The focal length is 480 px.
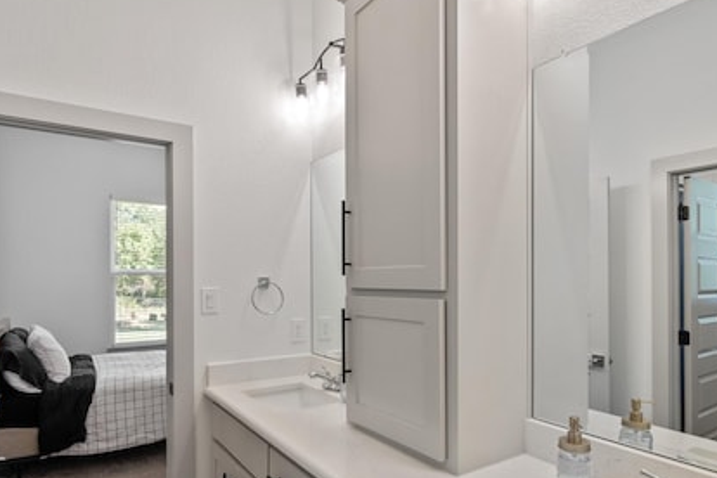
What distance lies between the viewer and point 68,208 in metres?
5.02

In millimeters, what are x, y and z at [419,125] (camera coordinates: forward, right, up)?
(1366, 173, 306)

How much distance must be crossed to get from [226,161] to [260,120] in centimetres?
29

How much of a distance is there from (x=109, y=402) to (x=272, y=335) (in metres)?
1.76

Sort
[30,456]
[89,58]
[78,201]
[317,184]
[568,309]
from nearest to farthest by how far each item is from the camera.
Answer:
1. [568,309]
2. [89,58]
3. [317,184]
4. [30,456]
5. [78,201]

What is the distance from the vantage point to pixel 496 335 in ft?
4.28

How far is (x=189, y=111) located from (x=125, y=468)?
260 centimetres

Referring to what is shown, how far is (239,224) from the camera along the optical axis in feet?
7.70

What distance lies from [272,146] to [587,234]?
5.36 feet

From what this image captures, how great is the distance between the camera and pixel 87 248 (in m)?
5.08

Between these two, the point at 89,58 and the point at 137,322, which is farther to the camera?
the point at 137,322

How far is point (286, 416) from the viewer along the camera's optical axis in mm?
1706

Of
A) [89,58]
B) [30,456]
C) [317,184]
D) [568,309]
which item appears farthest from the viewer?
[30,456]

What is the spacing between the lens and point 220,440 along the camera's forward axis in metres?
2.02

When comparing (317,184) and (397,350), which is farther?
(317,184)

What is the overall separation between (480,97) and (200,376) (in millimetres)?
1680

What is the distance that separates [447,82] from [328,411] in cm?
125

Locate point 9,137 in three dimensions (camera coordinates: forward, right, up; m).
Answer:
(4.80, -3.26, 0.92)

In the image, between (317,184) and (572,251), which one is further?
(317,184)

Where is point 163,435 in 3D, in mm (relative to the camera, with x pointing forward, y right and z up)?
(3477, -1429, -1457)

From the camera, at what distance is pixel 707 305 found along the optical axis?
1.08m

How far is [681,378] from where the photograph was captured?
3.59ft

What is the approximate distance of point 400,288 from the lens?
1400 millimetres
